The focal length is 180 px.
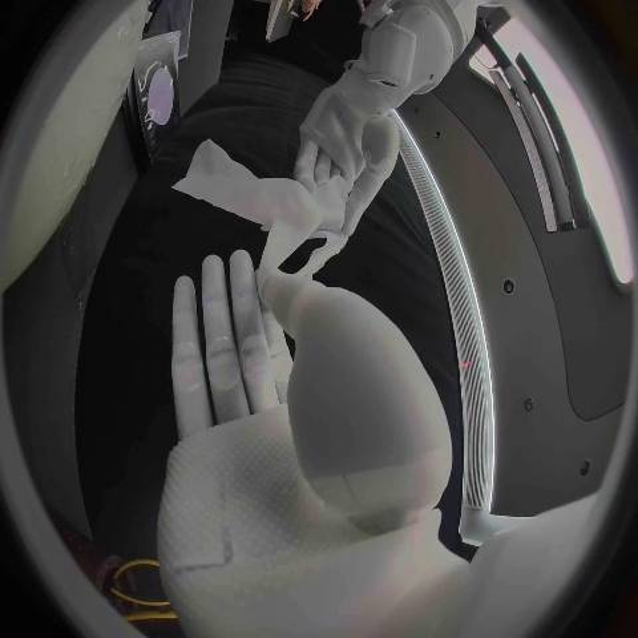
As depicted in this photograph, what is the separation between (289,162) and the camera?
2.385 ft
